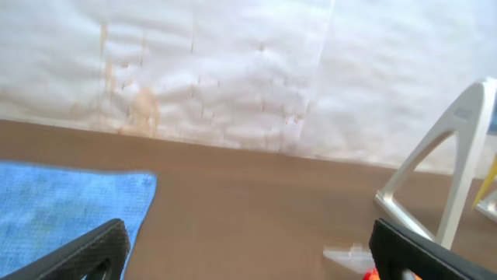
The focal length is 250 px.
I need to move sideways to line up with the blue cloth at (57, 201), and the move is 11.0 in left.
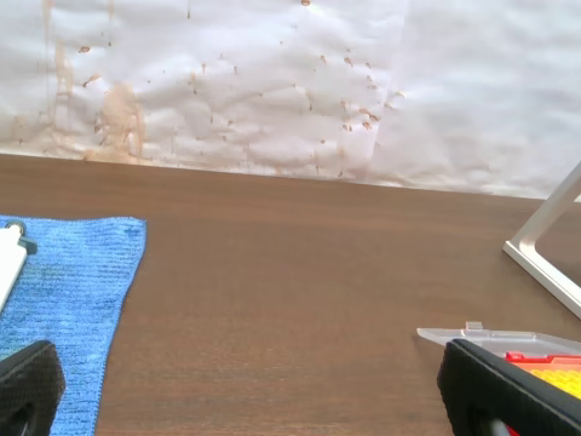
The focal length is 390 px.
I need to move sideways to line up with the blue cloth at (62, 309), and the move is 6.4 in left.
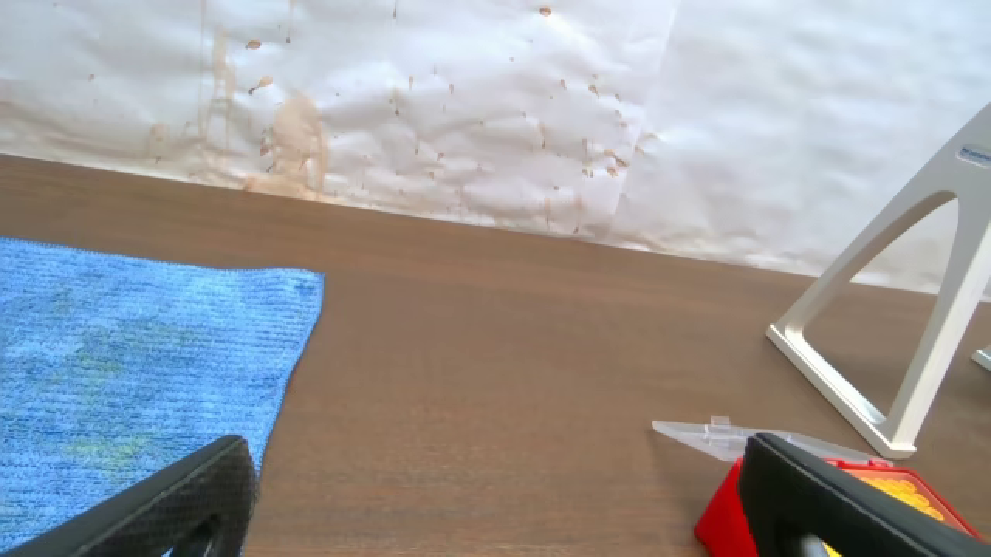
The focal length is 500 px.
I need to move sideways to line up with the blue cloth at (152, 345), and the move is 9.3 in left.
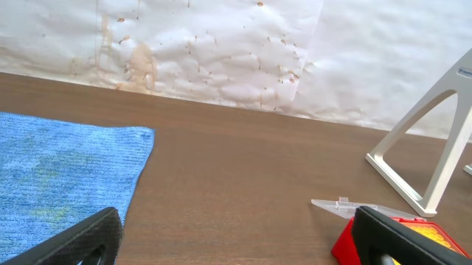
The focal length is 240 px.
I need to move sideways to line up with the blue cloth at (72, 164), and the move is 9.3 in left.
